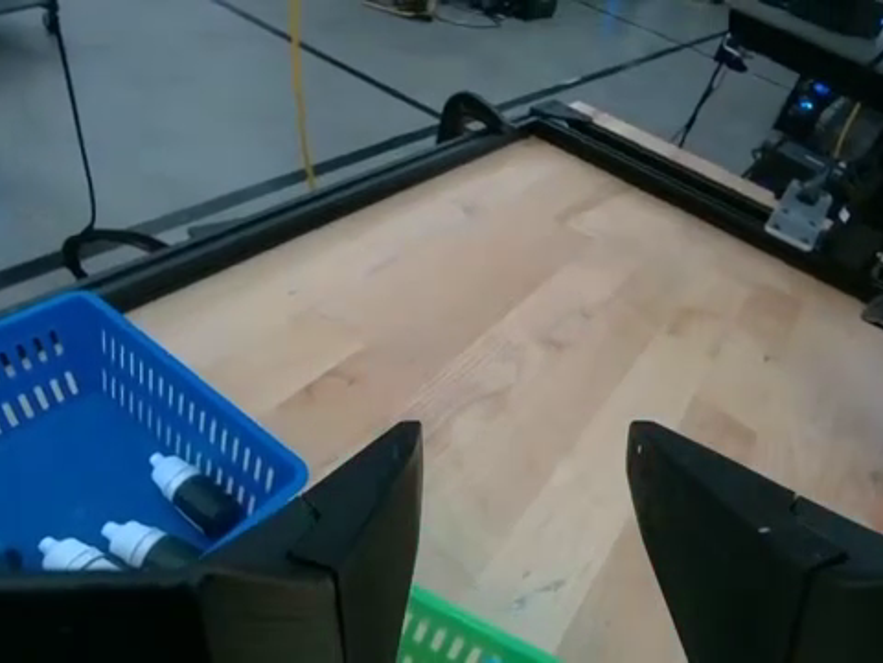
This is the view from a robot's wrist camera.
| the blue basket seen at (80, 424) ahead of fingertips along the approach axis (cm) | 16 |
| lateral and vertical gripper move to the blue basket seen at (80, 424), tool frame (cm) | left: 20 and down: 8 |
